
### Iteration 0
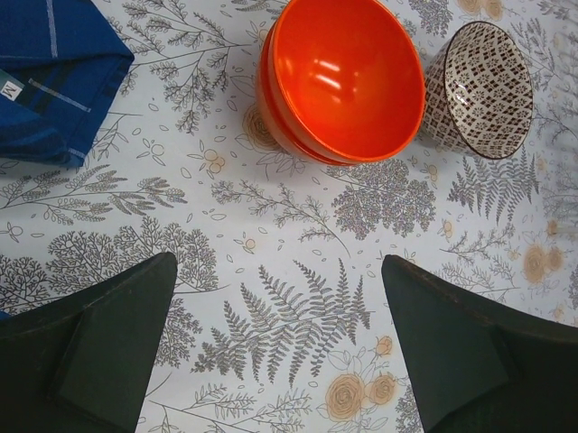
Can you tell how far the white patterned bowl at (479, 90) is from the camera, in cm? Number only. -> 34.5
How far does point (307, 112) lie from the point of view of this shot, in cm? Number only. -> 24.5
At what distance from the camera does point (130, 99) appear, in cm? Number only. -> 23.6

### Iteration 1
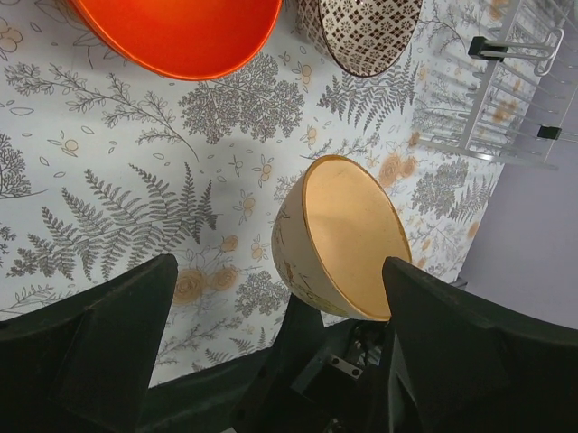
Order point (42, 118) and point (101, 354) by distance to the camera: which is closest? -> point (101, 354)
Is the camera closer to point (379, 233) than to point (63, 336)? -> no

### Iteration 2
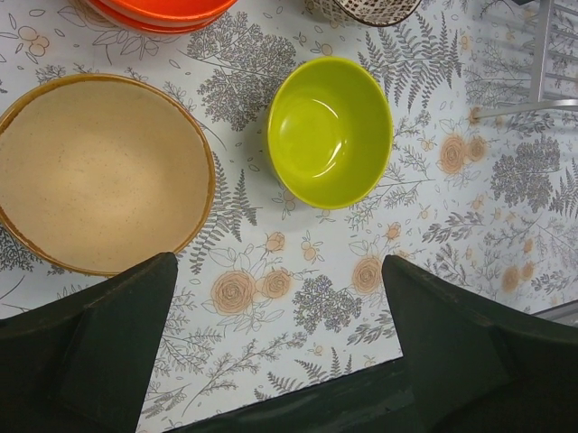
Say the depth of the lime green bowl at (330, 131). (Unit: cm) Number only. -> 31.4
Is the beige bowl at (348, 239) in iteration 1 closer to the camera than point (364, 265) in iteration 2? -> yes
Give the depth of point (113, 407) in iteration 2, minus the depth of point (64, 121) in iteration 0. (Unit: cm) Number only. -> -11.8
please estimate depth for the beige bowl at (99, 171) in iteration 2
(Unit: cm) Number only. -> 23.6
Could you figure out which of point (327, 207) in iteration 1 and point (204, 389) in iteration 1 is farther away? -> point (204, 389) in iteration 1
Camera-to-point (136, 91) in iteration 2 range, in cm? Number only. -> 19.9
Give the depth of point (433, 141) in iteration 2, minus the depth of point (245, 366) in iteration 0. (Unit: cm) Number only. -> 11.9
